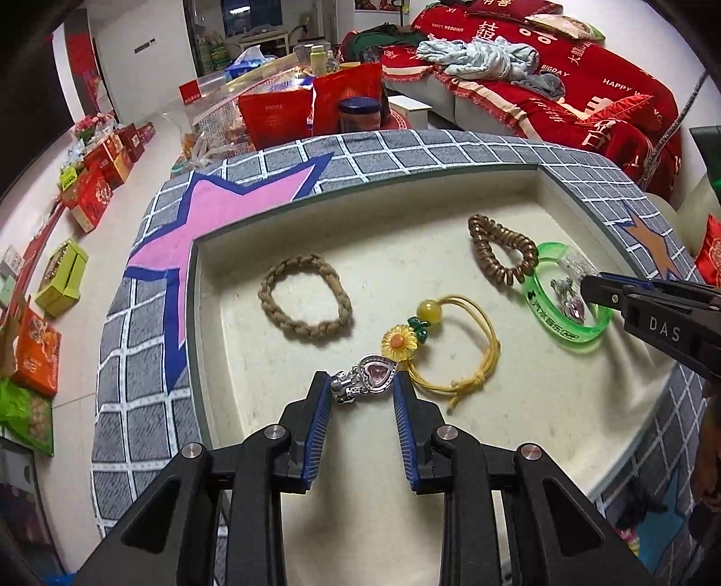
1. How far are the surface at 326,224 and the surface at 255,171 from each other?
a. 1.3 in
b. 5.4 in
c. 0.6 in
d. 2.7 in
b
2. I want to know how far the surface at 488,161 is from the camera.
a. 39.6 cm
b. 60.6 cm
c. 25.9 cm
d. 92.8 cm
c
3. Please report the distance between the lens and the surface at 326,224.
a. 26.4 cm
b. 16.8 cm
b
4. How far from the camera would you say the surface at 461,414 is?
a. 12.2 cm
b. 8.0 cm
a
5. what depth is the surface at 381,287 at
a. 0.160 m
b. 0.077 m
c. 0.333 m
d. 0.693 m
a
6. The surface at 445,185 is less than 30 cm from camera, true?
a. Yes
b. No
a
